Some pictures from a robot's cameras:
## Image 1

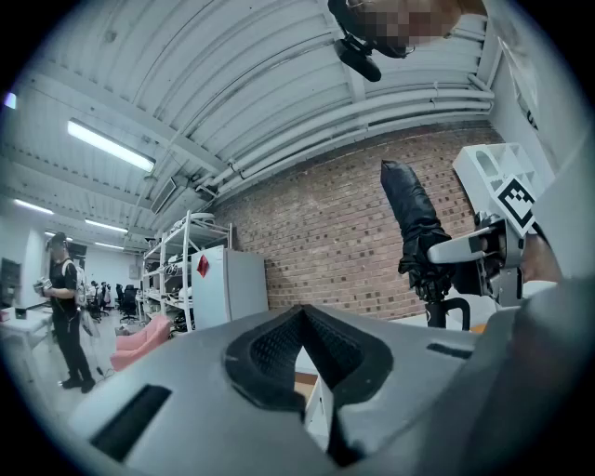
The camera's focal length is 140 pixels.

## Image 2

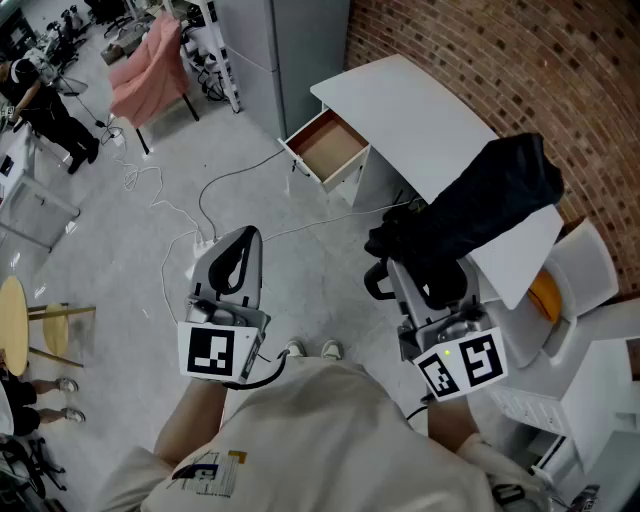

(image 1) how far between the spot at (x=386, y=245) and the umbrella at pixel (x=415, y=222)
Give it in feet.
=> about 4 ft
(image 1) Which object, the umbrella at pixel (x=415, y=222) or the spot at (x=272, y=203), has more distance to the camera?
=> the spot at (x=272, y=203)
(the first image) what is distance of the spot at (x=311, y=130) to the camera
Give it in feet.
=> about 4 ft
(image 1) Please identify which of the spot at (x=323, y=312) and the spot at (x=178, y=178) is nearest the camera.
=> the spot at (x=323, y=312)
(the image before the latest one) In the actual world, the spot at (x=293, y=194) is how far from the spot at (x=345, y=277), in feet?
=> about 3 ft
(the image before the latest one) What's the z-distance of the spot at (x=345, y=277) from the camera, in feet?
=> about 4 ft
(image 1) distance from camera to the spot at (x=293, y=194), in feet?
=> about 5 ft
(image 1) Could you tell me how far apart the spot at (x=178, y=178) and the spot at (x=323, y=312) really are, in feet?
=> about 8 ft
